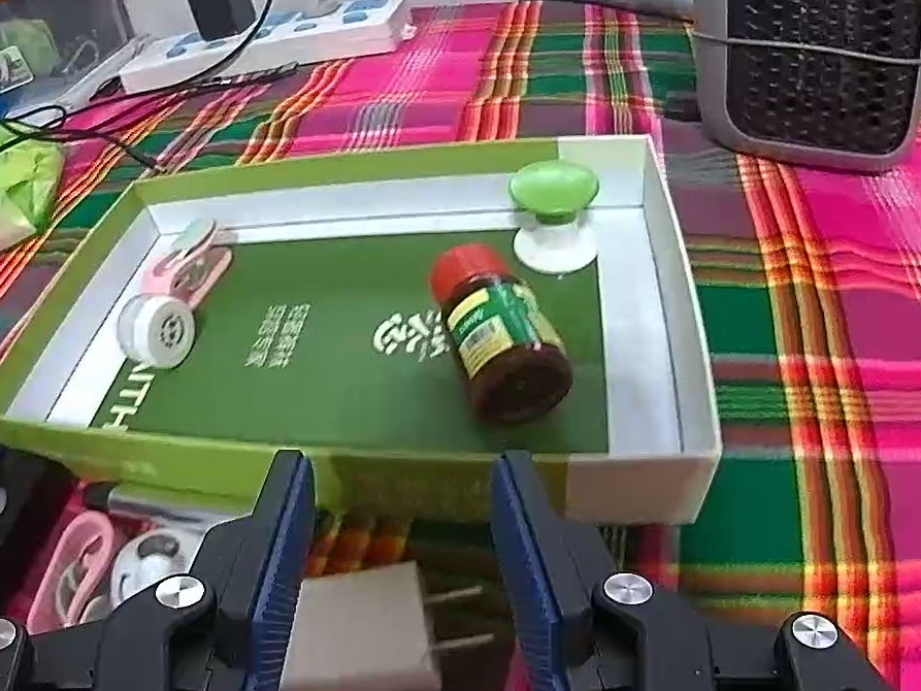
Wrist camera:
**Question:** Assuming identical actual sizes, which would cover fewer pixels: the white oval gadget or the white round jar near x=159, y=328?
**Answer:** the white round jar

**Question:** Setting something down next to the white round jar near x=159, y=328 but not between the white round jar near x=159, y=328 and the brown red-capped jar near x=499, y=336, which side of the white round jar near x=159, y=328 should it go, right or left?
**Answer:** left

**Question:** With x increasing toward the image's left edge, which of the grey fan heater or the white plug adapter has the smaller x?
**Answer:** the grey fan heater

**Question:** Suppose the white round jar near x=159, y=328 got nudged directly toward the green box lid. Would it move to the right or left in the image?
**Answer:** right

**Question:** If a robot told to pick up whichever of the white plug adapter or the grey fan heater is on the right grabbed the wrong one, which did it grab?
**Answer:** the white plug adapter

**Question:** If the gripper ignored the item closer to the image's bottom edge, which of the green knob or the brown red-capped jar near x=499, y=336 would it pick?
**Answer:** the green knob

